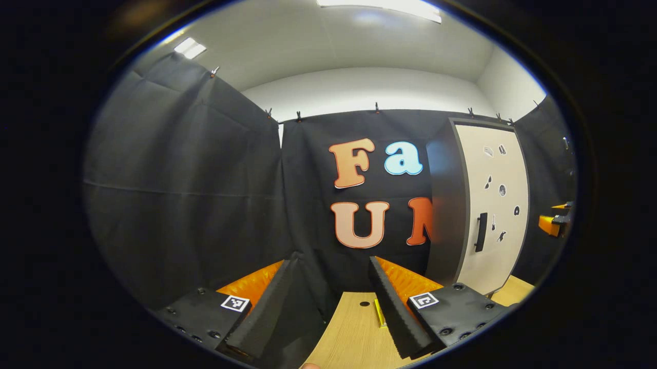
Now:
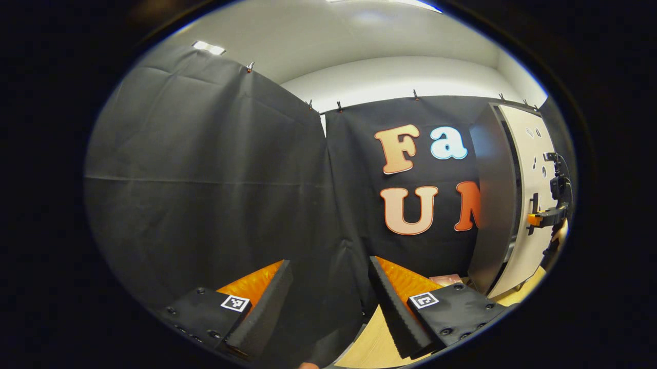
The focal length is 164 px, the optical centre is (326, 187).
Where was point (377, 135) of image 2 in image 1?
[331, 148]
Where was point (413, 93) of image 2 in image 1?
[375, 106]
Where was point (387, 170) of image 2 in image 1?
[339, 184]
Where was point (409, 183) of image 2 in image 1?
[360, 198]
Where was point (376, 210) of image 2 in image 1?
[327, 223]
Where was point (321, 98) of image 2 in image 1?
[282, 106]
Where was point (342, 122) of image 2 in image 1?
[299, 133]
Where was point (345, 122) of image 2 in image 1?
[302, 133]
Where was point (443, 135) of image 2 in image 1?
[399, 150]
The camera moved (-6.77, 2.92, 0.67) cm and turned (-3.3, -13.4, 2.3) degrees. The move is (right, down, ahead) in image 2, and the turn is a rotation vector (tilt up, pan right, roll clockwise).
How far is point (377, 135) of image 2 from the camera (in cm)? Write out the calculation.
Same point in image 1: (331, 148)
Lens distortion: too large to triangulate
Estimated depth: about 99.0 cm
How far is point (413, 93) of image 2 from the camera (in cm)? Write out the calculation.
Same point in image 1: (375, 106)
Lens distortion: too large to triangulate
Estimated depth: about 86.9 cm
